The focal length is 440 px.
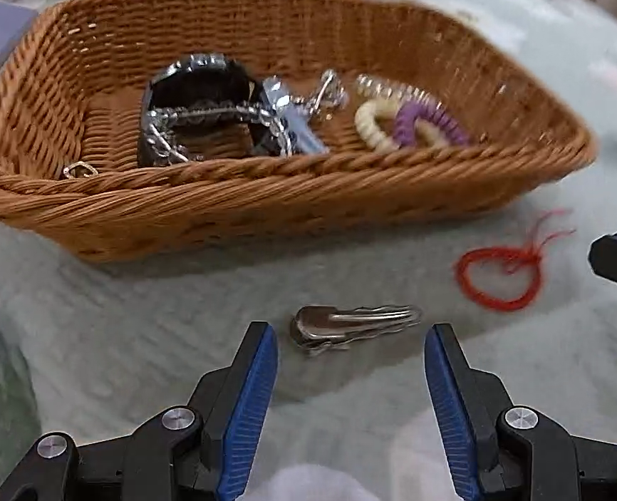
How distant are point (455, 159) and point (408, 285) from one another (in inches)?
2.48

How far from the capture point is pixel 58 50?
7.92 inches

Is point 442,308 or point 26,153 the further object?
point 442,308

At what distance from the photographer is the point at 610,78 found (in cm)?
50.0

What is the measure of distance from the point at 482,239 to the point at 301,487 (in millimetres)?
156

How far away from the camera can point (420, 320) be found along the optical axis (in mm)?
182

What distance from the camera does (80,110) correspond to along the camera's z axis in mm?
223

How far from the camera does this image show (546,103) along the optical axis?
21.6 cm

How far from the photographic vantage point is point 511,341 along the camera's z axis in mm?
181

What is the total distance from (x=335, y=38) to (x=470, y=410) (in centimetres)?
26.5

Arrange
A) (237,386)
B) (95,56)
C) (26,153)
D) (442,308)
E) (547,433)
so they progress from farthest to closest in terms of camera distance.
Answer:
(95,56), (442,308), (26,153), (237,386), (547,433)

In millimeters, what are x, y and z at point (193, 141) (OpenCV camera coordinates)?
(-50, -46, 181)

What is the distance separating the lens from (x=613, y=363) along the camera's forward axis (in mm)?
179

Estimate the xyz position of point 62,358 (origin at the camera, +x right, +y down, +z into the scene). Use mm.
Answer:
(-94, 42, 145)

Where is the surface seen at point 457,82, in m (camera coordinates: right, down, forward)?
(0.101, -0.115, 0.275)

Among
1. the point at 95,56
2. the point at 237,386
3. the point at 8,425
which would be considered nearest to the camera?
the point at 237,386

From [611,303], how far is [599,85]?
0.411m

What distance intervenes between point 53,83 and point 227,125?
10.0 centimetres

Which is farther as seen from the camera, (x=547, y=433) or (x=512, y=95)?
(x=512, y=95)

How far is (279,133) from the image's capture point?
0.583 ft

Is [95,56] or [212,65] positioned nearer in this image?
[212,65]

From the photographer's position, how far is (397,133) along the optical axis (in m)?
0.210

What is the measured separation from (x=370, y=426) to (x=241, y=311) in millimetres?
67
